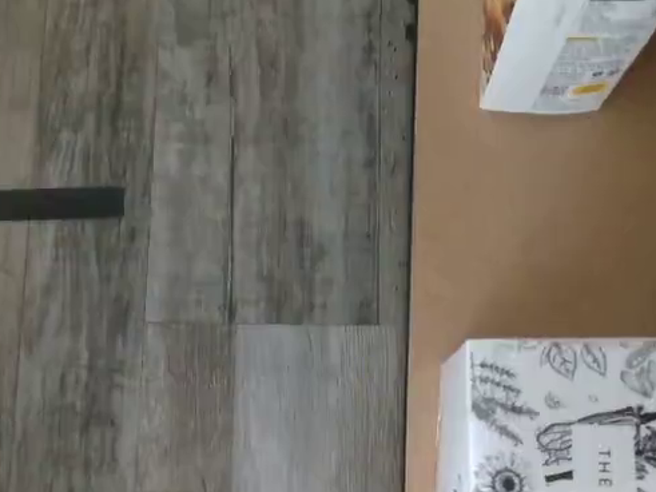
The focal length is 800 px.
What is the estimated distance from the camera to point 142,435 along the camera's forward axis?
17.94 inches

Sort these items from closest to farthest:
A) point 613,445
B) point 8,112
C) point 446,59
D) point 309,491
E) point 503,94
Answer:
point 613,445, point 503,94, point 446,59, point 309,491, point 8,112

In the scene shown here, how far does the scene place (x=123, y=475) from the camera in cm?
45.3

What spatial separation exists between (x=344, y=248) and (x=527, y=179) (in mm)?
121

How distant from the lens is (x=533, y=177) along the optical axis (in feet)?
1.280

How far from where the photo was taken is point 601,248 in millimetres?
382

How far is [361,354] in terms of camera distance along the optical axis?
455mm

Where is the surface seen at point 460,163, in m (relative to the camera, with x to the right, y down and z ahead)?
(0.065, -0.040, 0.395)

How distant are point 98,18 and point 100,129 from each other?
70 millimetres

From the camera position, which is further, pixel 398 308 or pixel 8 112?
pixel 8 112

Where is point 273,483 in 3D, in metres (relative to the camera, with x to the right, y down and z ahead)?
(-0.031, 0.132, 0.445)

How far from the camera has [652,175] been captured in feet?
1.264

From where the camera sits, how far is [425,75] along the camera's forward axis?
405 mm

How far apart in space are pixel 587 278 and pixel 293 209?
0.578ft

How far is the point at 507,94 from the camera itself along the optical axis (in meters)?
0.371

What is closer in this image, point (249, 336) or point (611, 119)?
point (611, 119)

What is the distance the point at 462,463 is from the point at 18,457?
1.093 feet

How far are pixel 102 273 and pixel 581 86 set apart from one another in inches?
11.19

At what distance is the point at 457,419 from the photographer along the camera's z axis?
228 mm

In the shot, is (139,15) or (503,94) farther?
(139,15)

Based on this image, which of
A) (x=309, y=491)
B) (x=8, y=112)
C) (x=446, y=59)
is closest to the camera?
(x=446, y=59)

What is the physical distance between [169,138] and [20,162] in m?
0.089

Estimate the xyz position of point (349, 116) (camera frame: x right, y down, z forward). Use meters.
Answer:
(0.013, -0.076, 0.482)
